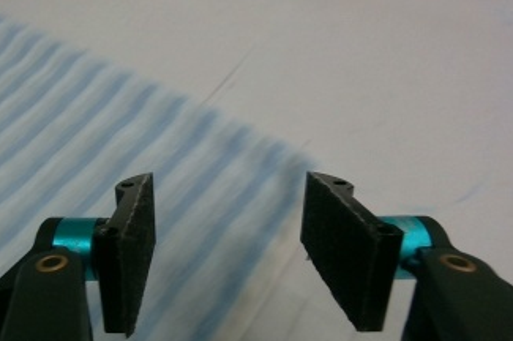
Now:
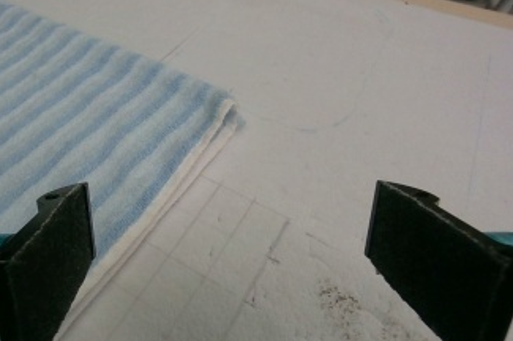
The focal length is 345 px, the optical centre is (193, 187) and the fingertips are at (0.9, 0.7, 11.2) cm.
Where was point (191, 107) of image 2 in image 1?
[260, 177]
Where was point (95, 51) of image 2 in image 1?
[127, 91]
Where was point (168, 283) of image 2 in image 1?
out of view
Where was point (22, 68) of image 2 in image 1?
[37, 118]
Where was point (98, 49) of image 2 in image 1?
[131, 88]
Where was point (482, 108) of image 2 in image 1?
out of view
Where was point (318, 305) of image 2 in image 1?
out of view
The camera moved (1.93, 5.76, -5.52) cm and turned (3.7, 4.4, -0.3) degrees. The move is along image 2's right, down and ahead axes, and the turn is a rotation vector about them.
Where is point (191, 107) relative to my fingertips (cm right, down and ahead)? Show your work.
Match in image 1: (260, 177)
Lens distortion: small
Corrected for the turn = (260, 177) rotated by (-3.7, -4.4, 0.3) degrees = (233, 200)
Disparity in y = 200 - 107 = 93 px
Pixels from centre = 200 - 187 = 13 px
Depth = (focal length × move down - pixels from centre × move ahead) / disparity = (345 × 5.76 - 13 × (-5.52)) / 93 = (1987.2 - (-71.76)) / 93 = 2058.96 / 93 = 22.1 cm
Right of the camera = (x - centre x) × depth / focal length = (191 - 193) × 22.1 / 345 = -0.1 cm
Down from the camera = (y - centre y) × depth / focal length = (107 - 187) × 22.1 / 345 = -5.1 cm
Offset = (right, down, depth) - fingertips = (-0.1, -5.1, 22.1) - (0.9, 0.7, 11.2) = (-1.0, -5.8, 10.9) cm
If I closed now, would that point be between the fingertips? no
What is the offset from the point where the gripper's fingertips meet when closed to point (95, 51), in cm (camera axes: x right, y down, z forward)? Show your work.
Match in image 1: (127, 91)
Lens distortion: small
Corrected for the turn = (127, 91) rotated by (-3.7, -4.4, 0.3) degrees = (101, 113)
Disparity in y = 113 - 51 = 62 px
Pixels from centre = 113 - 187 = -74 px
Depth = (focal length × move down - pixels from centre × move ahead) / disparity = (345 × 5.76 - (-74) × (-5.52)) / 62 = (1987.2 - 408.48) / 62 = 1578.72 / 62 = 25.5 cm
Right of the camera = (x - centre x) × depth / focal length = (95 - 193) × 25.5 / 345 = -7.2 cm
Down from the camera = (y - centre y) × depth / focal length = (51 - 187) × 25.5 / 345 = -10.1 cm
Offset = (right, down, depth) - fingertips = (-7.2, -10.1, 25.5) - (0.9, 0.7, 11.2) = (-8.1, -10.8, 14.3) cm
If I closed now, would that point be between the fingertips? no
